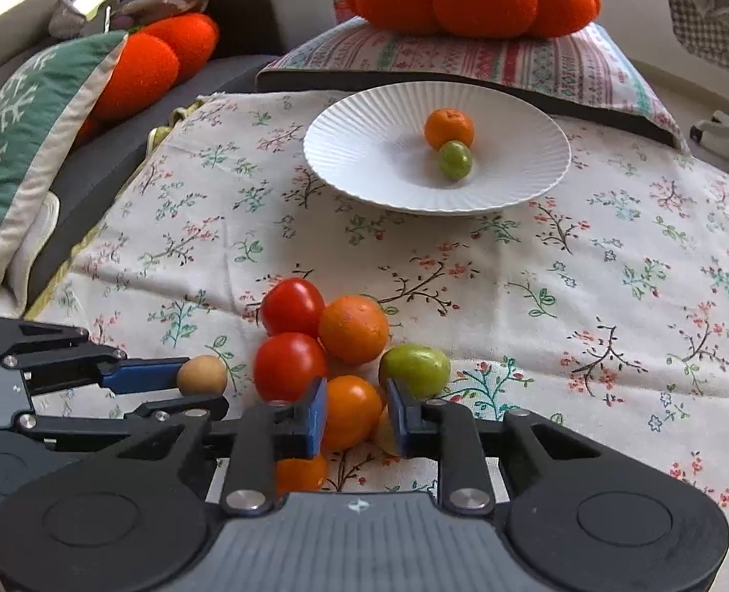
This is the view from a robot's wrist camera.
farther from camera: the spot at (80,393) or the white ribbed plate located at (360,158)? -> It's the white ribbed plate located at (360,158).
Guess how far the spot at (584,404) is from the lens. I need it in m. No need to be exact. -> I'd estimate 0.17m.
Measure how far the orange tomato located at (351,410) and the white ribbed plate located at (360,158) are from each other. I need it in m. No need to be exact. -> Somewhere around 0.21m.
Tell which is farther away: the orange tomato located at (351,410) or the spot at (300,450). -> The orange tomato located at (351,410) is further.
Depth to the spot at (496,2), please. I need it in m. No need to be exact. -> Roughly 0.30m.
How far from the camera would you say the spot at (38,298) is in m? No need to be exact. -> Estimated at 0.29m.
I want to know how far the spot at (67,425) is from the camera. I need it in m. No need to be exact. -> That's 0.10m.
